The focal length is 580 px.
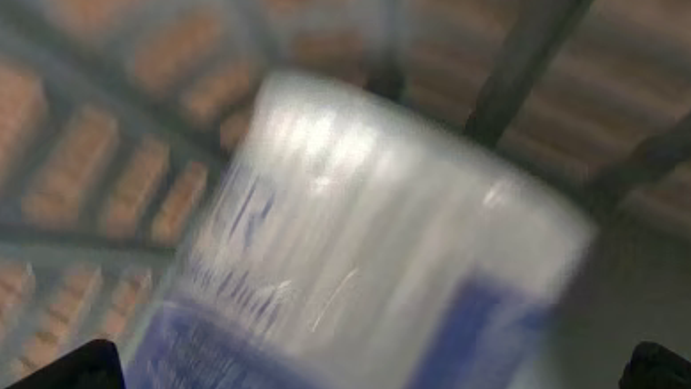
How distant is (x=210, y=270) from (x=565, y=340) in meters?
0.108

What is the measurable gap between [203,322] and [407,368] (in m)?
0.039

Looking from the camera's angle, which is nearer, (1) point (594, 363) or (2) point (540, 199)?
(2) point (540, 199)

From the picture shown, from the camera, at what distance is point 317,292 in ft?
0.342

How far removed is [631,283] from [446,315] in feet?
0.302

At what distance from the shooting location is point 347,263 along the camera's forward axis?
0.104m

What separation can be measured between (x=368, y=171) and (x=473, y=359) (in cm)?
3.8

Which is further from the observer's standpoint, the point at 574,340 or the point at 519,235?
the point at 574,340

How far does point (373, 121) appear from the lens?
11.1 centimetres

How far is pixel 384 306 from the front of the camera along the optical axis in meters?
0.103

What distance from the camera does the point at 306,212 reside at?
0.108 meters

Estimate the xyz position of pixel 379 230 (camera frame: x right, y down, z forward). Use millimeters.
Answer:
(6, 6, 104)

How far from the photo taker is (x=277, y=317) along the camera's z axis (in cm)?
10.5

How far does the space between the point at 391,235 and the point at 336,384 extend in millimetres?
27

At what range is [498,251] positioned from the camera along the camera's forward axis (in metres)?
0.104

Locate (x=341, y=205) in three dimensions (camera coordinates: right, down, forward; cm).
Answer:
(-0.1, 0.2, 10.6)

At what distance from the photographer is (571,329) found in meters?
0.167

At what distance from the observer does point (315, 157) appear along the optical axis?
11.0 cm

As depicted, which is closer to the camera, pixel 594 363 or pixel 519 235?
pixel 519 235

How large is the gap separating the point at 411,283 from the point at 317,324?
18 millimetres

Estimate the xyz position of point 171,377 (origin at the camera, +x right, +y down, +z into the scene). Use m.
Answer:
(-0.032, 0.034, 0.109)
